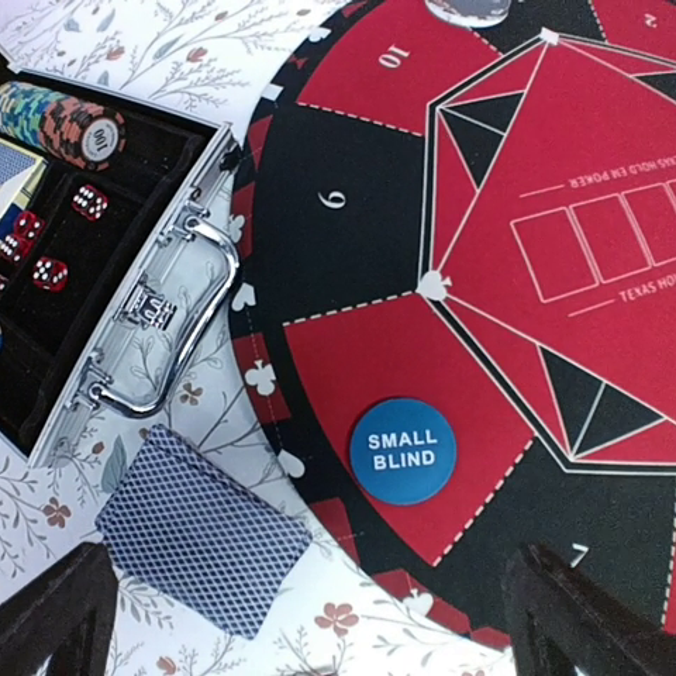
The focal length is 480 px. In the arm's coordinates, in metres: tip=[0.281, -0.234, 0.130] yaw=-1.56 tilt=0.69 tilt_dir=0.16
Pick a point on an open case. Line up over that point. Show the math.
Open case: pixel (144, 310)
Spot straight below the gripper: (343, 505)
Error right in the picture ≈ -0.093 m
Error up in the picture ≈ 0.091 m
Picture right, in the arm's axes = (cos(yaw), sin(yaw)) = (cos(-1.56), sin(-1.56)) = (0.011, -1.000)
Picture up, in the arm's axes = (-sin(yaw), cos(yaw)) = (1.000, 0.011)
Move = error right × picture right + error up × picture up = -0.093 × (0.011, -1.000) + 0.091 × (1.000, 0.011) = (0.090, 0.094) m
Target = tip + move = (0.281, -0.234) + (0.090, 0.094) = (0.371, -0.140) m
Distance to move = √(0.090² + 0.094²) = 0.130 m
Lined up to begin with (within 0.02 m)? 0.130 ≥ 0.02, so no
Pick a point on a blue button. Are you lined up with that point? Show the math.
Blue button: pixel (403, 449)
Spot straight below the gripper: (343, 505)
Error right in the picture ≈ 0.027 m
Error up in the picture ≈ 0.025 m
Picture right, in the arm's axes = (cos(yaw), sin(yaw)) = (cos(-1.56), sin(-1.56)) = (0.011, -1.000)
Picture up, in the arm's axes = (-sin(yaw), cos(yaw)) = (1.000, 0.011)
Move = error right × picture right + error up × picture up = 0.027 × (0.011, -1.000) + 0.025 × (1.000, 0.011) = (0.025, -0.027) m
Target = tip + move = (0.281, -0.234) + (0.025, -0.027) = (0.306, -0.261) m
Distance to move = √(0.025² + (-0.027)²) = 0.037 m
Lined up (within 0.02 m)? 0.037 ≥ 0.02, so no
